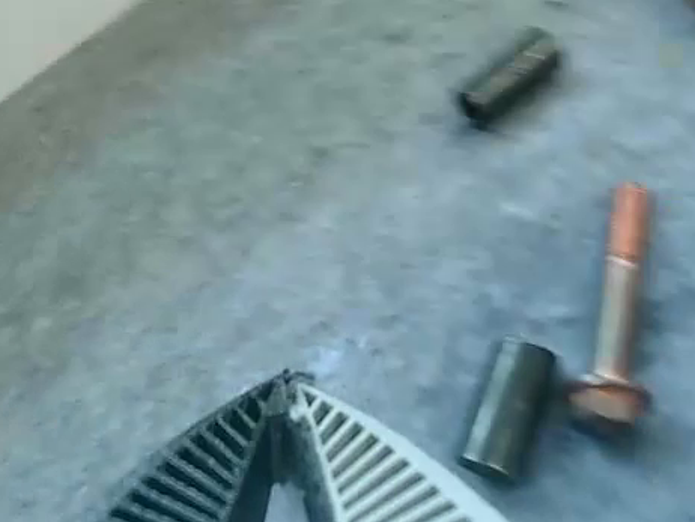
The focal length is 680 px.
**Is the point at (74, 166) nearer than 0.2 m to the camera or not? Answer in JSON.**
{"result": false}

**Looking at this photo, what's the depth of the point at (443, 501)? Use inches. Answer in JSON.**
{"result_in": 3.7}

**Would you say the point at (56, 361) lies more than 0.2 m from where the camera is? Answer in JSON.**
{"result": true}

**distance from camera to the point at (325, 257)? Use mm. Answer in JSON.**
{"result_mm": 237}

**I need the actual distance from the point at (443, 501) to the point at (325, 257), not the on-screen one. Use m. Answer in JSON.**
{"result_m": 0.150}

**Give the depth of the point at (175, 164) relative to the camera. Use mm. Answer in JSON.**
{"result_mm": 304}

